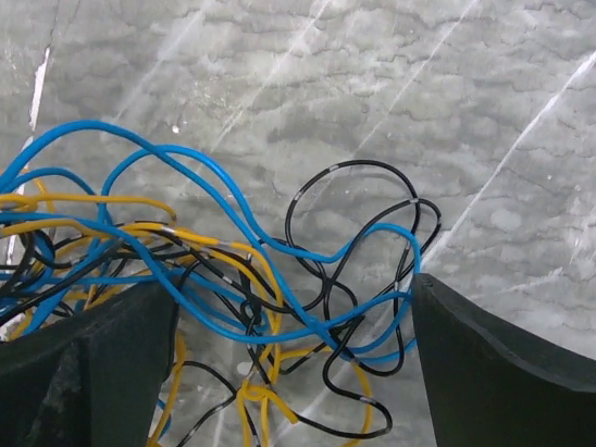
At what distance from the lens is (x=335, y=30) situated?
143 mm

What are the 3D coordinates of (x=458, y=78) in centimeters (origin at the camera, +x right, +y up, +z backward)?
(5.0, 4.5, -14.5)

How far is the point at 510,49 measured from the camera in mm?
143

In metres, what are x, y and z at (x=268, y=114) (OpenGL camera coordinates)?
(-0.009, 0.034, -0.147)

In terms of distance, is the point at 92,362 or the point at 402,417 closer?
the point at 92,362

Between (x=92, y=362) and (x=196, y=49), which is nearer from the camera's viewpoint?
(x=92, y=362)

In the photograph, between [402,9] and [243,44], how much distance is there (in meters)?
0.05

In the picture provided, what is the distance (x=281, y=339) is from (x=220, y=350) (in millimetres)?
26

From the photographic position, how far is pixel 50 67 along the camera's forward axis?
14.5cm

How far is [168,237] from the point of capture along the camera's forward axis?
0.14 metres

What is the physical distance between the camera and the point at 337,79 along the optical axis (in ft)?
0.47

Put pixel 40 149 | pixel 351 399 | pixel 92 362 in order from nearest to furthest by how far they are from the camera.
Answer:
pixel 92 362, pixel 40 149, pixel 351 399

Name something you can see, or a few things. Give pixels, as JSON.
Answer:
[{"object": "cables", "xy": [168, 259]}]

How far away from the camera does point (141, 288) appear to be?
0.13 metres

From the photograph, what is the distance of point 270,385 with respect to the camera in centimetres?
16.0

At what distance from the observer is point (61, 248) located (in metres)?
0.14

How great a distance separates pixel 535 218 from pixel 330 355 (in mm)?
82

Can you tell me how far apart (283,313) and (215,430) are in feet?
0.17
